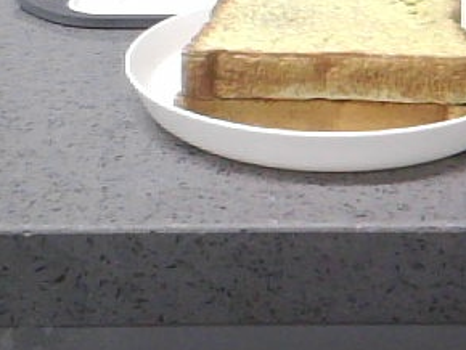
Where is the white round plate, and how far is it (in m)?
(159, 55), 0.378 m
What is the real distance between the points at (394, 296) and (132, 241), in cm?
9.0
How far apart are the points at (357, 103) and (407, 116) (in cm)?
1.9
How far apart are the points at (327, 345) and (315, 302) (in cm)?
4.0
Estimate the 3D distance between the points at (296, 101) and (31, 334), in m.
0.133
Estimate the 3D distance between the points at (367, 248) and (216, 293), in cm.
5.4
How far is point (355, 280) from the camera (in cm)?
26.7
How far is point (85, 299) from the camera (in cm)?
26.9
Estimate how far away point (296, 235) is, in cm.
26.1
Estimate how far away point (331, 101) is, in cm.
29.9
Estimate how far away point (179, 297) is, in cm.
26.9
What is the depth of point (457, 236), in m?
0.260
